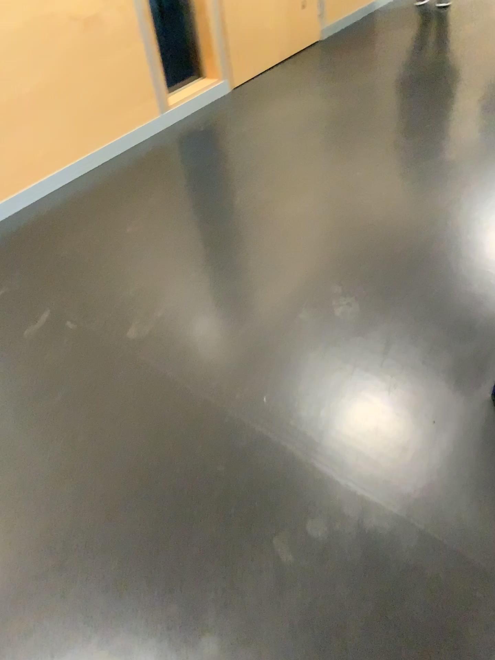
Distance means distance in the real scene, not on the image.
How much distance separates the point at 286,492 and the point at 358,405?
1.14 ft

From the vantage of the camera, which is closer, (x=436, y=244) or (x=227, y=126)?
(x=436, y=244)

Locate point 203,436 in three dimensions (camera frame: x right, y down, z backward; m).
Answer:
(-0.12, 0.33, -1.58)

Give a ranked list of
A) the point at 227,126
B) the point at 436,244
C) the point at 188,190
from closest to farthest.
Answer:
the point at 436,244, the point at 188,190, the point at 227,126

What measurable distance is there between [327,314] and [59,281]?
1107 mm

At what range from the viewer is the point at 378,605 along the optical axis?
119 centimetres

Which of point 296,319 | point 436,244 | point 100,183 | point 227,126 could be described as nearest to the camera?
point 296,319

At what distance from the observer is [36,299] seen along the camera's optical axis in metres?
2.16

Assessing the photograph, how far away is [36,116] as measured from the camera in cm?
259

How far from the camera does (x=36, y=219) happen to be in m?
2.66

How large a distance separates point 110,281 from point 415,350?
3.92 ft

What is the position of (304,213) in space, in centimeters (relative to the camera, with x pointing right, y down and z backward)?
(25, -47, -237)

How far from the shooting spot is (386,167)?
2.58 metres

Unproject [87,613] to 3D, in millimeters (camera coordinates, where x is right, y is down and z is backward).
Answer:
(-363, 664, -1251)

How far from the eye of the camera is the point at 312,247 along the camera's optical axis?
2.18 m

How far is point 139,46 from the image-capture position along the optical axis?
289cm

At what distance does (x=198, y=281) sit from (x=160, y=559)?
3.53 ft

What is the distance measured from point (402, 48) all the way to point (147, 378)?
3.22m

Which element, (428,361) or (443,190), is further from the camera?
(443,190)

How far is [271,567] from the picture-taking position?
1.28 meters

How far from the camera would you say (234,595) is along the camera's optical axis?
4.07ft

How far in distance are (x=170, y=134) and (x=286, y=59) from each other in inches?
49.2
